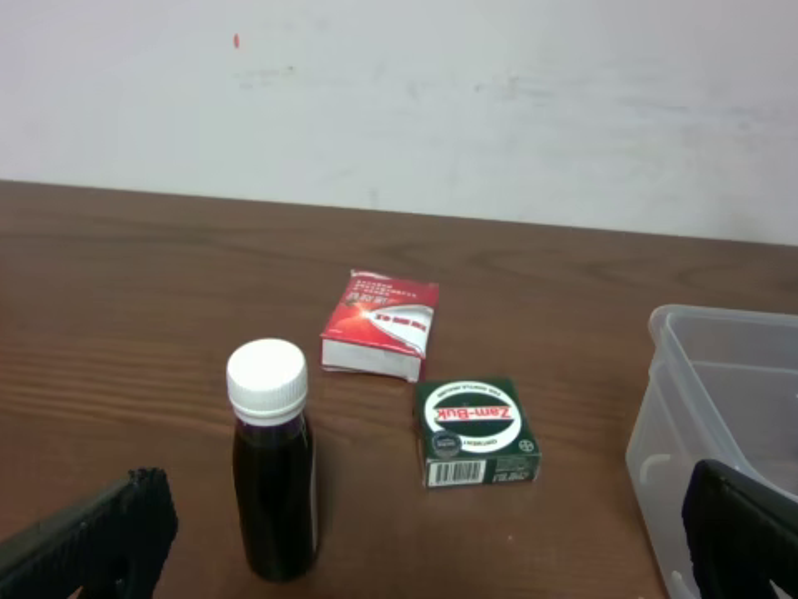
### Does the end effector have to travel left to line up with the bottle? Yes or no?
Yes

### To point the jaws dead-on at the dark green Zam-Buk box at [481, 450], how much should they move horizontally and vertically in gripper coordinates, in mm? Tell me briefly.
Shift 35 millimetres right and 127 millimetres down.

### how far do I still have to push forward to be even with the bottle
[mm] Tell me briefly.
Roughly 90 millimetres.

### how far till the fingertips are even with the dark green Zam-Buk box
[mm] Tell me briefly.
154 millimetres along the approach axis.

